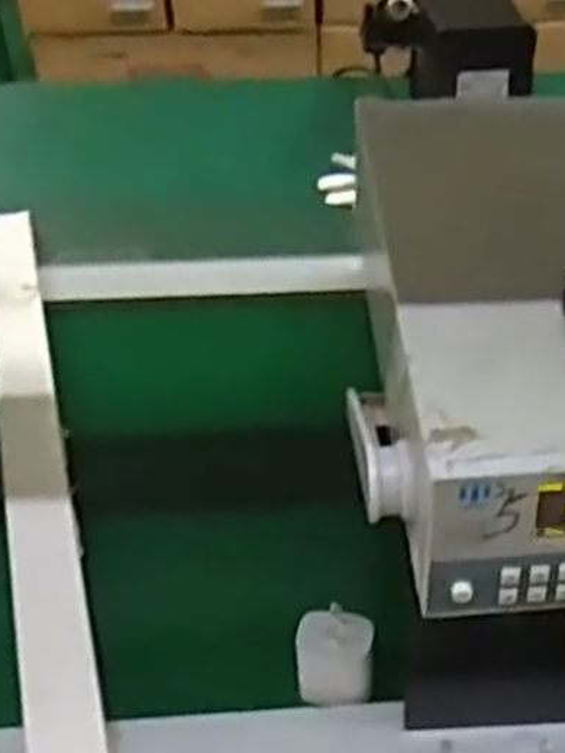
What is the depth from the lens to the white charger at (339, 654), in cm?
57.7
